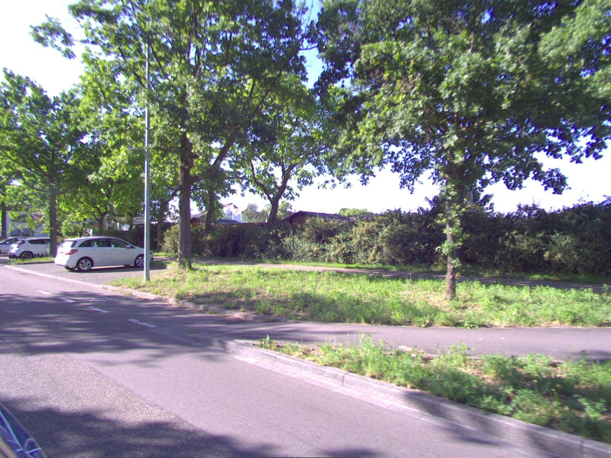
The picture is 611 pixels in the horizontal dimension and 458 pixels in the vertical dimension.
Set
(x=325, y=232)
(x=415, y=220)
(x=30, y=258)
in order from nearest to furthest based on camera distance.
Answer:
(x=415, y=220) < (x=325, y=232) < (x=30, y=258)

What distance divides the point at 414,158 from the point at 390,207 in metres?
2.54

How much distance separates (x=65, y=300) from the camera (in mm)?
9256

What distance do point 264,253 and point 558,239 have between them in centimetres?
1377

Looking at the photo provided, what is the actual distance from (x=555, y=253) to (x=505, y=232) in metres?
1.77

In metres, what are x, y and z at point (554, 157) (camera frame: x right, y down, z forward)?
(9.35, -2.60, 14.30)

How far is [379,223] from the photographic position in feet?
58.7

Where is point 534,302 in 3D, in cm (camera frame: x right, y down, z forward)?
(426, 134, 710)

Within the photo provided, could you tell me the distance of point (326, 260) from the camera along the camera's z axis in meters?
18.4

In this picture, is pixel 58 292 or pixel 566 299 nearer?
pixel 566 299

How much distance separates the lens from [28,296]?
32.9 ft

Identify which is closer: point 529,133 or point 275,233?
point 529,133

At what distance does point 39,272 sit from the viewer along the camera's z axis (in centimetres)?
1805

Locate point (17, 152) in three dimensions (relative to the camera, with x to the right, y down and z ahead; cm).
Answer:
(-1588, -410, 2098)

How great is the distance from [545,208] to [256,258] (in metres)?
14.1

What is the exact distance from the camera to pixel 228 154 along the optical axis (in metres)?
13.3

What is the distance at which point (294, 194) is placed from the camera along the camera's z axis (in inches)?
1085

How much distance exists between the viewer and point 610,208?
497 inches

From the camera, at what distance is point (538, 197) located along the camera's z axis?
582 inches

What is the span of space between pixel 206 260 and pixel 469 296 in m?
17.8

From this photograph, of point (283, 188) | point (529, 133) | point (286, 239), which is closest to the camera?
point (529, 133)

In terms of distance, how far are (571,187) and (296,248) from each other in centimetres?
1232

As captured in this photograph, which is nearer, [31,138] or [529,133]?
[529,133]
